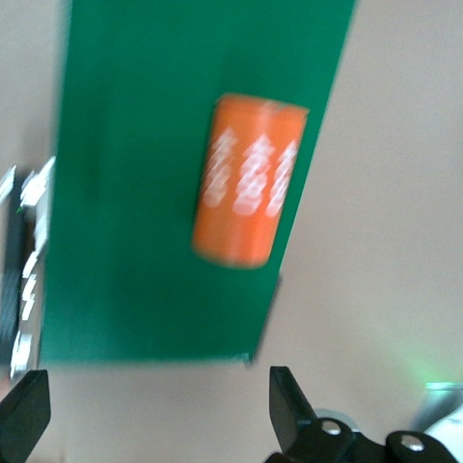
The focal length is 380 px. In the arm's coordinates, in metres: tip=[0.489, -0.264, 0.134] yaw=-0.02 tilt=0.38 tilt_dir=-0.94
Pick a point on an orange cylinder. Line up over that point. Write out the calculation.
Orange cylinder: at (247, 192)
Where the gripper would land: (138, 289)
Offset right in the picture ≈ 0.060 m
Offset up in the picture ≈ 0.065 m
Picture right, in the arm's axes = (cos(yaw), sin(yaw)) = (cos(-0.02), sin(-0.02)) = (1.000, -0.020)
Picture up, in the arm's axes = (-sin(yaw), cos(yaw)) = (0.020, 1.000)
Move = offset right × picture right + offset up × picture up = 0.060 × (1.000, -0.020) + 0.065 × (0.020, 1.000) = (0.061, 0.064) m
Goal = tip + move = (0.489, -0.264) + (0.061, 0.064) = (0.550, -0.200) m
Length of the move = √(0.061² + 0.064²) = 0.088 m
Already lined up (within 0.02 m)? 0.088 ≥ 0.02, so no
